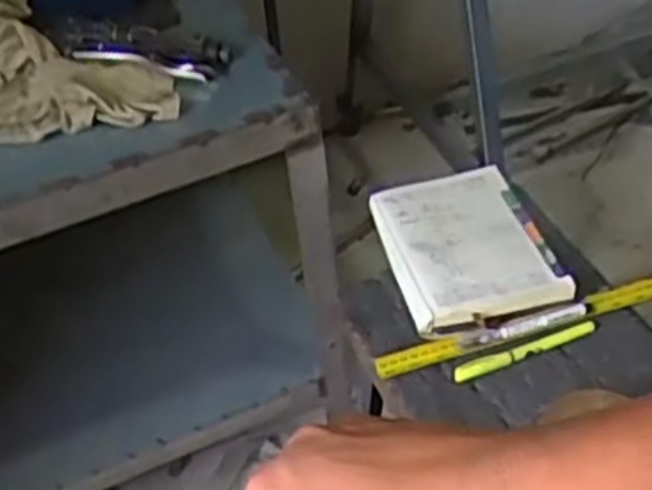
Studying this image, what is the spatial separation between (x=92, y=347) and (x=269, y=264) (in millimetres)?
267

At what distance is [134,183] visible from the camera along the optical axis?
859mm

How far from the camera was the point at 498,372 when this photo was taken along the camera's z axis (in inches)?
31.92

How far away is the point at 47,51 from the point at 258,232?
421 millimetres

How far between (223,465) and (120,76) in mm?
553

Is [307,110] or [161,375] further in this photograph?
[161,375]

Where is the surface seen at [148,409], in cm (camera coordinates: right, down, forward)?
(-24.6, 22.8, 124.9)

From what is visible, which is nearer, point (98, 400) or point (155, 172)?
point (155, 172)

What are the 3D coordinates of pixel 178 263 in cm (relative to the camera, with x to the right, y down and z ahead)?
(-19.8, 2.7, 124.3)

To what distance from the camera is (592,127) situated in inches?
61.37

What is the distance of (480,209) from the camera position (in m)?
0.945

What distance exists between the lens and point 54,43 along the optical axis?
0.950m

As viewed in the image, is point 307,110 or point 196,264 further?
point 196,264

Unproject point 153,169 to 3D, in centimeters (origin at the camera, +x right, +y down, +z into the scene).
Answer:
(-15.8, -6.6, 86.1)

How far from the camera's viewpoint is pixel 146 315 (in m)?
1.241

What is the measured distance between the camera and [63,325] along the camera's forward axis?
1231mm

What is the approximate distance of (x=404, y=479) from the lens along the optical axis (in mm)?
308

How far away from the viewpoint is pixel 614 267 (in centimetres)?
144.3

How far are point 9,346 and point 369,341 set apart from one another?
0.583 m

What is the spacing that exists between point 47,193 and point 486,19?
2.514 feet

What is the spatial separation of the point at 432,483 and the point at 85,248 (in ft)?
3.274
